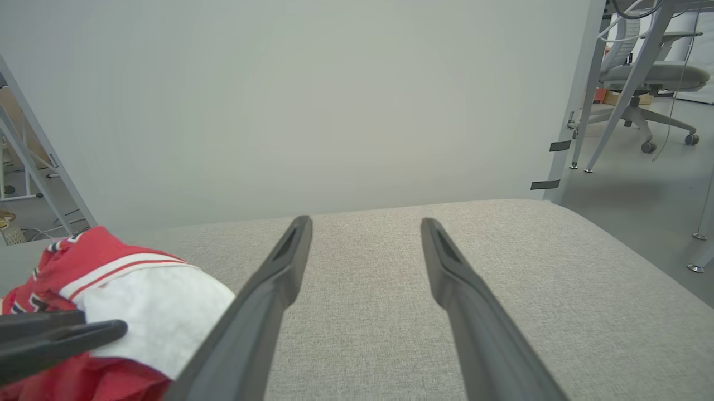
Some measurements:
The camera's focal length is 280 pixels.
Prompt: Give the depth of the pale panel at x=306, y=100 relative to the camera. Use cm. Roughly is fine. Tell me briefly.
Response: Approximately 56 cm.

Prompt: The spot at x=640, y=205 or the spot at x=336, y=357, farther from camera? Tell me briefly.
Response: Probably the spot at x=640, y=205.

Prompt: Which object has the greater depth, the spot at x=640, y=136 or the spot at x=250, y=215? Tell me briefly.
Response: The spot at x=640, y=136, I'd say.

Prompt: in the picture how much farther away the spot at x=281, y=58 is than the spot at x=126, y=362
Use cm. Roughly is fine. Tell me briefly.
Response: 37 cm.

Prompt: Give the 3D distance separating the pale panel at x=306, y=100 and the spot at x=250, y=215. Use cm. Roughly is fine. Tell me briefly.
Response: 32 cm

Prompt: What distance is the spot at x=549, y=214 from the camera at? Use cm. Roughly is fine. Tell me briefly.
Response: Depth: 40 cm.

